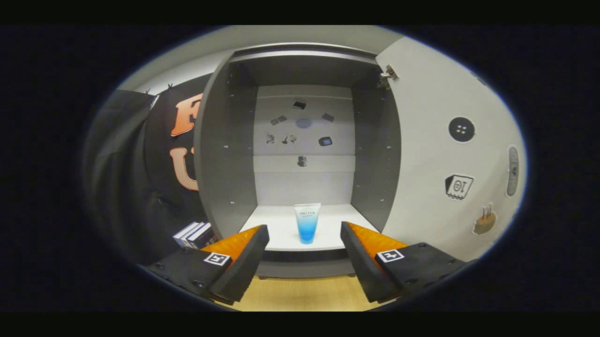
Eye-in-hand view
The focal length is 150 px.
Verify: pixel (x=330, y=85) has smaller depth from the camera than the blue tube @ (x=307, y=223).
no

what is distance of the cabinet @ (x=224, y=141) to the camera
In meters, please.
0.306 m

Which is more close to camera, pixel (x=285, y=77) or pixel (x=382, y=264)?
pixel (x=382, y=264)

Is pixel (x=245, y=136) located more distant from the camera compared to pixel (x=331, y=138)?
no

